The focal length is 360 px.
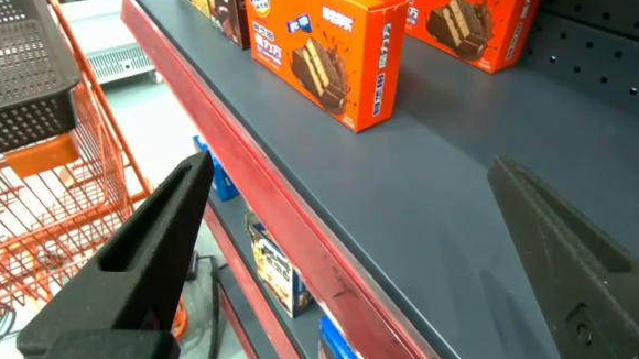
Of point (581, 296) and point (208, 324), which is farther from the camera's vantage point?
point (208, 324)

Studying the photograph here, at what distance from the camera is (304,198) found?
291mm

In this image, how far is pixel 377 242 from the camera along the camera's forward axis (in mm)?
248

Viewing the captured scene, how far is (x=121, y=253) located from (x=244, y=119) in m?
0.273

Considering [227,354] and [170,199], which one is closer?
[170,199]

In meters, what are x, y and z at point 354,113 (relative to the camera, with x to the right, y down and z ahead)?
(0.031, -0.058, 0.316)

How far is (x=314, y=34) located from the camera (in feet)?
1.043

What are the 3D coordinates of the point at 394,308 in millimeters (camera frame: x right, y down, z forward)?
(47, 81, 224)

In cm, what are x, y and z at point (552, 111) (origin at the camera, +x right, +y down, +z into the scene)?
(22.9, -6.7, 34.4)

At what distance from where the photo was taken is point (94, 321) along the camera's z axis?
0.067 metres

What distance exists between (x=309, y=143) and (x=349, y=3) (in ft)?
0.384

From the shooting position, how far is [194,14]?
0.505 metres

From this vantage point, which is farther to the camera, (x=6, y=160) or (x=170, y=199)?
(x=6, y=160)

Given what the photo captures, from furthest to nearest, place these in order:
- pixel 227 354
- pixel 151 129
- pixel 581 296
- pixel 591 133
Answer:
pixel 151 129
pixel 227 354
pixel 591 133
pixel 581 296

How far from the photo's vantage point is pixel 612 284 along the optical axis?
0.241 feet

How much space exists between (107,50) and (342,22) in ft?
7.270

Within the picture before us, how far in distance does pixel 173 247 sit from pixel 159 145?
6.271 ft

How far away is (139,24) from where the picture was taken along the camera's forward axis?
0.524 metres

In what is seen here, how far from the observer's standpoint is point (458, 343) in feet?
0.667

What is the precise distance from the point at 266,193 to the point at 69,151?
1.317 ft

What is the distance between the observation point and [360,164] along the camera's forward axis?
0.297 m

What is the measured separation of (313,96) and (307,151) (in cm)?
7.4

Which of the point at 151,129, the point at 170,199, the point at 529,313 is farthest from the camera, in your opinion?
the point at 151,129
